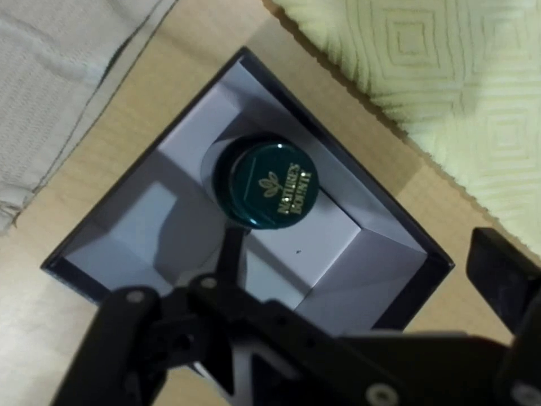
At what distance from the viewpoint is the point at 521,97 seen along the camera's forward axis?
0.323 metres

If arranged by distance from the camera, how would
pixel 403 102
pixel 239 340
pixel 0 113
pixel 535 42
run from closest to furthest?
pixel 239 340, pixel 0 113, pixel 403 102, pixel 535 42

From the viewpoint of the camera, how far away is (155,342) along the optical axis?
0.111 m

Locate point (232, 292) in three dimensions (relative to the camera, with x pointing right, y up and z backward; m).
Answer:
(-0.010, -0.024, -0.111)

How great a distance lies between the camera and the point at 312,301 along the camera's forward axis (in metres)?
0.294

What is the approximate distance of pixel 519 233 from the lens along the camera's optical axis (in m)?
0.344

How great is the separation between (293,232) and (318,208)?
0.98 inches

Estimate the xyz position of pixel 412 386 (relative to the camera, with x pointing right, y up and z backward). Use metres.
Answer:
(0.028, -0.036, -0.080)

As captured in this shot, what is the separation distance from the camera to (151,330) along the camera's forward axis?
0.103m

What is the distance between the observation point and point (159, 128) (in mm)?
270

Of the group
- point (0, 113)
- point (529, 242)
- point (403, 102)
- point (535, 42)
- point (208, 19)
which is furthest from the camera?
point (529, 242)

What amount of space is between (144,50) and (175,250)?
0.130 meters

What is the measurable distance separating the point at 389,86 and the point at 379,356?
242 mm

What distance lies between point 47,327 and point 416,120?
289 millimetres

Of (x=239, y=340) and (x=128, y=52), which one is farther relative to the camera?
(x=128, y=52)

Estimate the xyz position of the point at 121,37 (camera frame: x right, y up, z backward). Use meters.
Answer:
(-0.088, 0.097, -0.246)

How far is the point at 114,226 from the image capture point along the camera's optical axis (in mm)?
269

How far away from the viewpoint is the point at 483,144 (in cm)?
32.2

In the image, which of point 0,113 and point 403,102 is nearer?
point 0,113

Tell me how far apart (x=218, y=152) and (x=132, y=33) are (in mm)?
87

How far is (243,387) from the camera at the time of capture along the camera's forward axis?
99 millimetres

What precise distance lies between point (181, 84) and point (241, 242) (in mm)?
164

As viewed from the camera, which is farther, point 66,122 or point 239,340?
point 66,122
